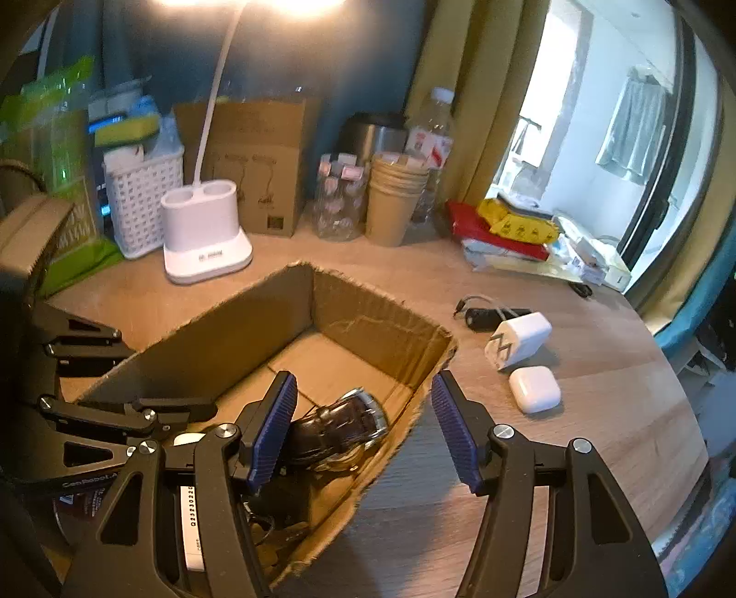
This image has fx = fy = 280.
Can you estimate how far pixel (311, 423) is from pixel (250, 254) (m)?
Answer:
approx. 0.228 meters
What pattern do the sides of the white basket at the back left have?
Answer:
A grid of small holes
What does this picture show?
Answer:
A robot gripper reaches over an open cardboard box on a wooden table, with a lit lamp, paper cups, a bottle and other household items around it.
Pixel (145, 301) to the charger at (522, 338), how far (m)?
Answer:
approx. 0.360 meters
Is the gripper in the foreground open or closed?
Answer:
The gripper is open.
which of pixel (341, 146) and pixel (145, 301) does the camera see from farther away
Answer:
pixel (341, 146)
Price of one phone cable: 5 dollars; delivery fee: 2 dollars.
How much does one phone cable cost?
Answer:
One phone cable costs 5 dollars.
